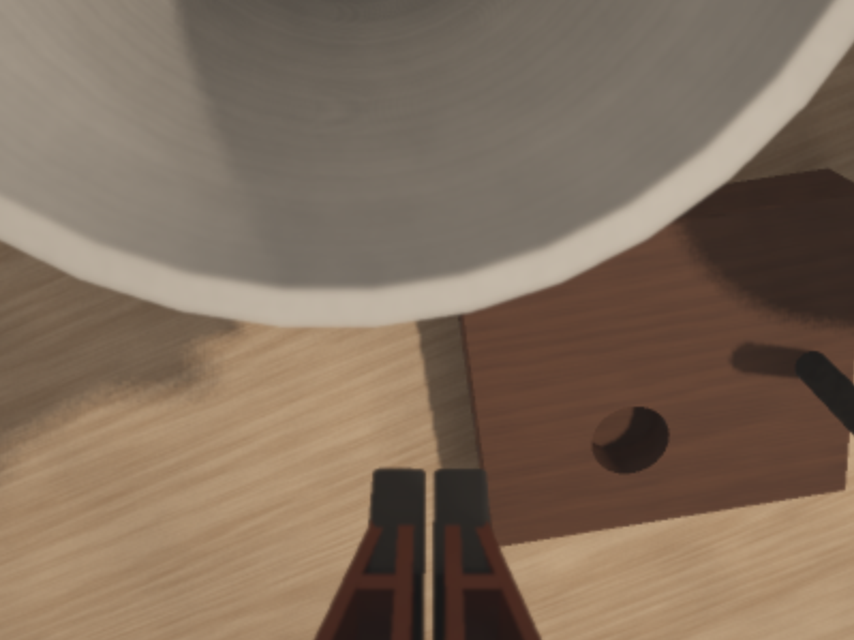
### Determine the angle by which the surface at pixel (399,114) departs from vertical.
7°

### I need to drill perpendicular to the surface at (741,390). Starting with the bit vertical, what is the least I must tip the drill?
0°

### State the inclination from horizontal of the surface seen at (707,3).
83°

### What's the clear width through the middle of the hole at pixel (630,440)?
1.7cm

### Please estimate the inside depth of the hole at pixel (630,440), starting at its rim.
1.0cm

